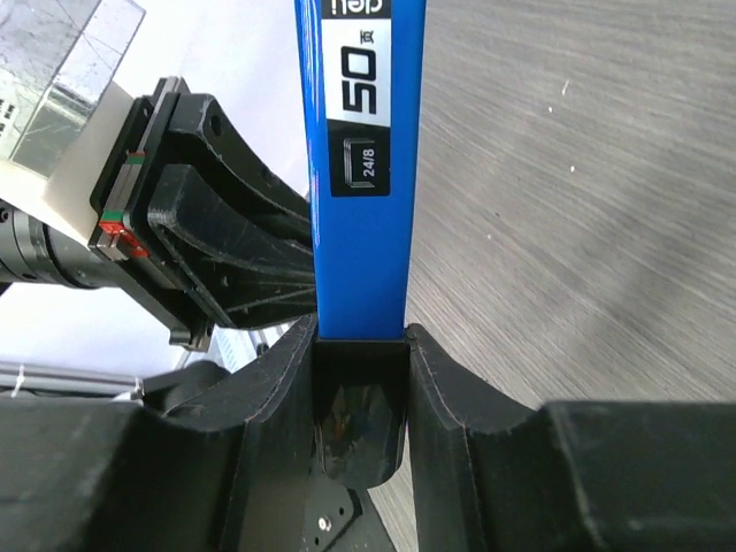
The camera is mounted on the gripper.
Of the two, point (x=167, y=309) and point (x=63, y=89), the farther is point (x=167, y=309).
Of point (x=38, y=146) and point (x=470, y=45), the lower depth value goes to point (x=38, y=146).
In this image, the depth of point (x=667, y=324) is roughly 0.237 m.
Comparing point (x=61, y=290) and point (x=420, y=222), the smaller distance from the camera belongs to point (x=420, y=222).
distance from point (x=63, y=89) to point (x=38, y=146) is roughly 0.017 m
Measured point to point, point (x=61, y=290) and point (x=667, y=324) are 0.636 m apart.
